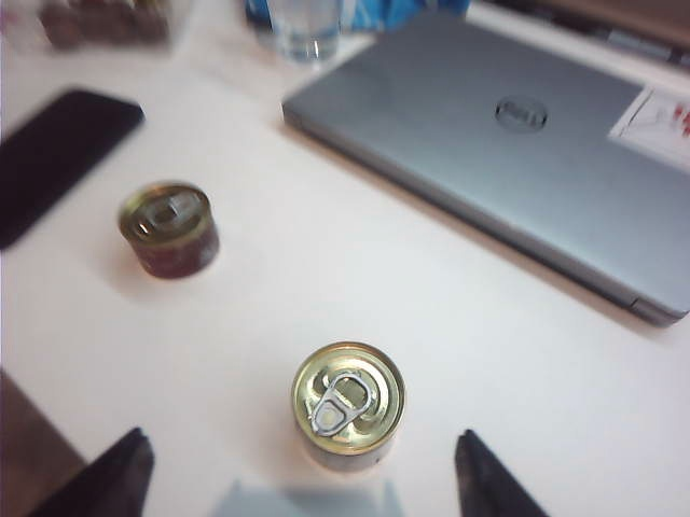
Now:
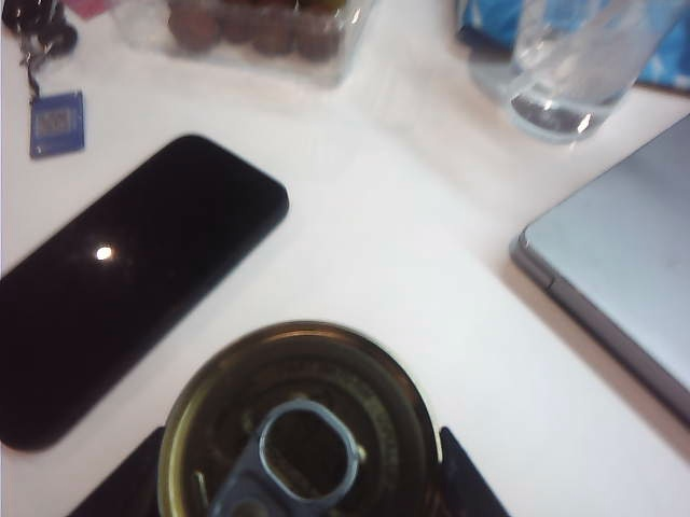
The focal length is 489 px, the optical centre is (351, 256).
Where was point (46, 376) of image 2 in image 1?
[3, 213]
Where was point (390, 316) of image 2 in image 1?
[215, 159]
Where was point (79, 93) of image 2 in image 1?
out of view
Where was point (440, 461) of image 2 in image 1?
on the gripper
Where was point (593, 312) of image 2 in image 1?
[321, 129]
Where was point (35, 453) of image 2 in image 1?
[2, 254]
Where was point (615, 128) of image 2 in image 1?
[344, 56]
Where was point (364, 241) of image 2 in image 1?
[196, 129]
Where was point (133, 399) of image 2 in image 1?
[60, 220]
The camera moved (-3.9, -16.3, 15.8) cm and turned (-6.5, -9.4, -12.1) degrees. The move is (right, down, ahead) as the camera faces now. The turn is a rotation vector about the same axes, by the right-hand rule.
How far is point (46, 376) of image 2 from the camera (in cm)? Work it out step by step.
Match in image 1: (3, 213)
Lens distortion: small
With the camera's turn undone = (3, 213) rotated by (6.5, 9.4, 12.1) degrees = (126, 104)
Shift in y = 104 - 376 = -272 px
Pixels from centre = 104 - 256 = -152 px
Depth = (focal length × move down - pixels from centre × move ahead) / shift = (489 × (-16.3) - (-152) × 15.8) / (-272) = (-7970.7 - (-2401.6)) / (-272) = -5569.1 / (-272) = 20.5 cm
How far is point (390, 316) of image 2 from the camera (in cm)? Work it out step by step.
Match in image 1: (215, 159)
Lens distortion: small
With the camera's turn undone = (215, 159) rotated by (6.5, 9.4, 12.1) degrees = (324, 85)
Shift in y = 85 - 316 = -231 px
Pixels from centre = 85 - 256 = -171 px
Depth = (focal length × move down - pixels from centre × move ahead) / shift = (489 × (-16.3) - (-171) × 15.8) / (-231) = (-7970.7 - (-2701.8)) / (-231) = -5268.9 / (-231) = 22.8 cm
